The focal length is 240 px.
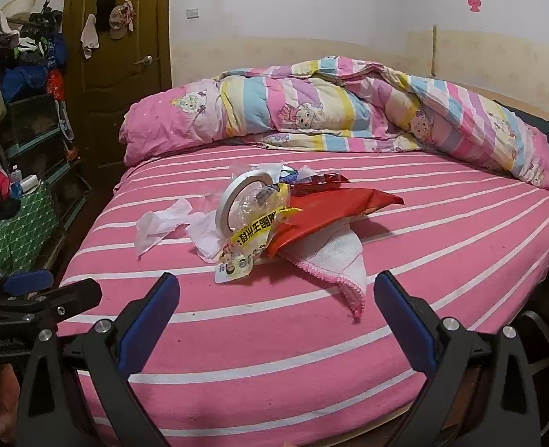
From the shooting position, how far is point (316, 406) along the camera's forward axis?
7.23 inches

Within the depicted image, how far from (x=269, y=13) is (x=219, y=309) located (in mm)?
1884

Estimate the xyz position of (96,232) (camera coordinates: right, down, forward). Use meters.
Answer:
(-0.315, 0.022, 0.343)

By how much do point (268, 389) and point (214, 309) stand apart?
0.098 metres

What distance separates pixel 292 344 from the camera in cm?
21.4

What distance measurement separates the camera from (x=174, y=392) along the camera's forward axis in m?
0.174

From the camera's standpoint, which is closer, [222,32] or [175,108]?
[175,108]

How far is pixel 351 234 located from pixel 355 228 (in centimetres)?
6.7

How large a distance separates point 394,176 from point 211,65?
1516mm

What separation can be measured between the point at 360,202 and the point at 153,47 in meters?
1.742

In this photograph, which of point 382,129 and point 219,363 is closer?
point 219,363

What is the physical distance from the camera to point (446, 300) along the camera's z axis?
237 mm

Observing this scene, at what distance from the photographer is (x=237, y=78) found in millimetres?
694

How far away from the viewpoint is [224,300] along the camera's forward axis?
0.810 feet

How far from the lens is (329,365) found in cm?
20.2

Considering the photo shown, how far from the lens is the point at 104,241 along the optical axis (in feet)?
1.051

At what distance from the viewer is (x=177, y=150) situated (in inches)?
25.88

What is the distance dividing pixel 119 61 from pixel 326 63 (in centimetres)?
145.1

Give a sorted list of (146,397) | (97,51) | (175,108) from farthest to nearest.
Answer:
(97,51)
(175,108)
(146,397)

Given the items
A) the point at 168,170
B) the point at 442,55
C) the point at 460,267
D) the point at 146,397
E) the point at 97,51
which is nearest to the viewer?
the point at 146,397

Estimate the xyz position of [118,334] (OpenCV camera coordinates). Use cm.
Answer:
(-5.3, 3.9, 6.4)

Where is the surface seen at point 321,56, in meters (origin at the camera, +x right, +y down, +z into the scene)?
(0.365, -1.282, 1.520)

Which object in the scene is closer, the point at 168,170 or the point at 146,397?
the point at 146,397
